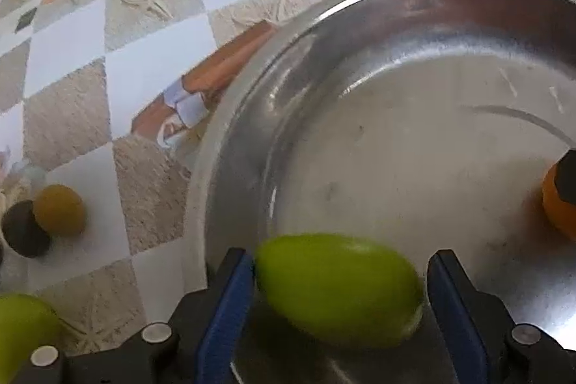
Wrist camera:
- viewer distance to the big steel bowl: 17.6 centimetres.
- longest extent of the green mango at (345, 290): 4.7 centimetres.
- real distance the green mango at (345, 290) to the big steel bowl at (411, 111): 9.8 centimetres.
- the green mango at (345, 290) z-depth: 10.0 centimetres.
